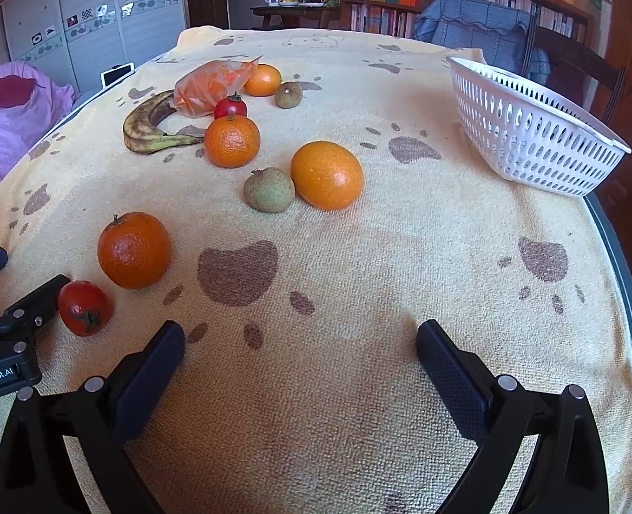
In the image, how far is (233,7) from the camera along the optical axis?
3.40 meters

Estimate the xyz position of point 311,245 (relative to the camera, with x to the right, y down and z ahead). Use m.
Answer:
(-0.003, -0.006, 0.149)

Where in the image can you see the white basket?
(534, 145)

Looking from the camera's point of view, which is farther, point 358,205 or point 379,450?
point 358,205

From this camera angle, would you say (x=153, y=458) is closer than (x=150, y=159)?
Yes

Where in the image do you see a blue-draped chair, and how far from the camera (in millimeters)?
[478,31], 727 millimeters

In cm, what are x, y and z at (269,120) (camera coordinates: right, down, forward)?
(-4.1, -12.3, 23.6)

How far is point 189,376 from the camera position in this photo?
10.4 centimetres

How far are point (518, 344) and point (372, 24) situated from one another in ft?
6.60

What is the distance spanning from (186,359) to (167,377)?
2.0 centimetres

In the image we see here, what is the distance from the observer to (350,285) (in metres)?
0.13

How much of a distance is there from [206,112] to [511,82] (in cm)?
32.7

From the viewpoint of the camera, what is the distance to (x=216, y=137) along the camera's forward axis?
0.17 m

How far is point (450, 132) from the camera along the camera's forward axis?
23.7 centimetres

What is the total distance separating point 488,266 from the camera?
145 mm

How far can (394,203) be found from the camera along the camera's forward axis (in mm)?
173

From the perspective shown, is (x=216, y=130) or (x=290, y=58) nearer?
(x=216, y=130)

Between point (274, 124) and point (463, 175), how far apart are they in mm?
164

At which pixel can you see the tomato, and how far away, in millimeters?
[84,308], 99 millimeters

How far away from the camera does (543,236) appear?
154mm
